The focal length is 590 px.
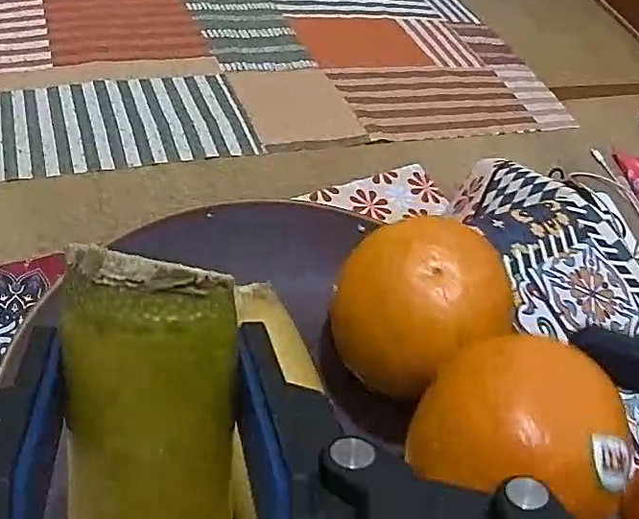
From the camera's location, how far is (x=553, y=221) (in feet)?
1.031

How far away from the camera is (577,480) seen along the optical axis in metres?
0.123

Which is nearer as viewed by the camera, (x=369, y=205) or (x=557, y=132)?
(x=369, y=205)

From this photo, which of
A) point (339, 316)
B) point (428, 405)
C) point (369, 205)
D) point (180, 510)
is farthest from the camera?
point (369, 205)

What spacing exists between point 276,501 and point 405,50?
750 mm

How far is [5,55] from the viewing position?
53.6cm

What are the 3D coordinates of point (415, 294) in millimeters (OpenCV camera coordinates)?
(30, 11, 183)

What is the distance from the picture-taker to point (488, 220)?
303mm

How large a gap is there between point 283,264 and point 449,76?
60.5cm

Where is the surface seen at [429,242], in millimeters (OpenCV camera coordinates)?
(36, -5, 191)

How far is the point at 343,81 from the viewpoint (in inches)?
26.14

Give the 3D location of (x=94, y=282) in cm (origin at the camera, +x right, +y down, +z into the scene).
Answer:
(-3.9, 0.4, 9.7)

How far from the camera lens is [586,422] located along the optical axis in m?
0.130

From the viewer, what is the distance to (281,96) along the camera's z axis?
0.614 meters

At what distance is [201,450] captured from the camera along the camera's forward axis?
0.102 metres

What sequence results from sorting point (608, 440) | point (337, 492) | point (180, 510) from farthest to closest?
1. point (608, 440)
2. point (180, 510)
3. point (337, 492)

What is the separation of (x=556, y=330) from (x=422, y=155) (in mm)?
380

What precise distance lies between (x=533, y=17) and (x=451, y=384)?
40.79 inches

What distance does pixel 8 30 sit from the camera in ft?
1.846

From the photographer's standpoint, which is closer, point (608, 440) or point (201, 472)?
point (201, 472)

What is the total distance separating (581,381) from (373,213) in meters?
0.413

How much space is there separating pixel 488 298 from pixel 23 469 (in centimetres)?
15.1

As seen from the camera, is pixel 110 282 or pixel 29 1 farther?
pixel 29 1
